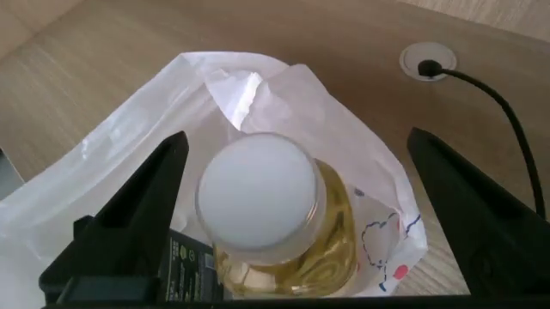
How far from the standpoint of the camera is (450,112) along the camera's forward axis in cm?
27.8

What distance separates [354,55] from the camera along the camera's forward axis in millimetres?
338

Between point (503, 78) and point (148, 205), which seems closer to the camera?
point (148, 205)

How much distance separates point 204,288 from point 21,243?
0.145 m

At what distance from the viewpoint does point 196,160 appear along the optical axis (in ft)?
0.939

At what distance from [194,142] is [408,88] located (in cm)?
23.3

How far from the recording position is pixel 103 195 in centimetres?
23.5

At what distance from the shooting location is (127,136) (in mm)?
235

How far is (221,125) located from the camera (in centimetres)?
29.3

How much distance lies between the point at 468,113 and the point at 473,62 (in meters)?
0.071

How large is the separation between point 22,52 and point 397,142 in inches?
24.84

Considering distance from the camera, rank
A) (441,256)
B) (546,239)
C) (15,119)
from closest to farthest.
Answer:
1. (546,239)
2. (441,256)
3. (15,119)

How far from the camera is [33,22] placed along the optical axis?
485mm

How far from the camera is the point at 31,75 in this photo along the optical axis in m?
0.455

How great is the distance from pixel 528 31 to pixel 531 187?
17.5 cm

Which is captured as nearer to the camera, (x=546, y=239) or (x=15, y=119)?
(x=546, y=239)

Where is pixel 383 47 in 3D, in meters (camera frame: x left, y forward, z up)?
(-0.131, 0.335, 0.127)

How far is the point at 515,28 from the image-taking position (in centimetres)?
29.3

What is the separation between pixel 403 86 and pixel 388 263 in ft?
0.680

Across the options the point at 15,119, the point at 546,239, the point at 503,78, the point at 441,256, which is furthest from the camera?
the point at 15,119

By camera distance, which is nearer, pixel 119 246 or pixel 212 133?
pixel 119 246

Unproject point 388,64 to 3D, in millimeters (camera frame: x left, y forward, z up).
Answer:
(-131, 322, 103)

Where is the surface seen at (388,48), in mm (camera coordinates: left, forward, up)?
(-136, 333, 126)
